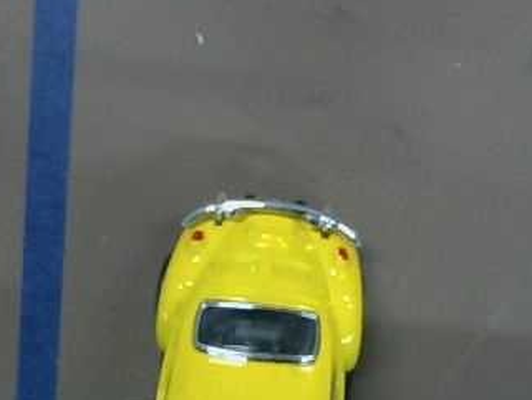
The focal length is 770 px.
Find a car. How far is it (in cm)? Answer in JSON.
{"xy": [259, 292], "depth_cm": 16.2}
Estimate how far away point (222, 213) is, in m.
0.178
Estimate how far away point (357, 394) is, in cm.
19.4
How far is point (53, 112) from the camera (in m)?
0.184
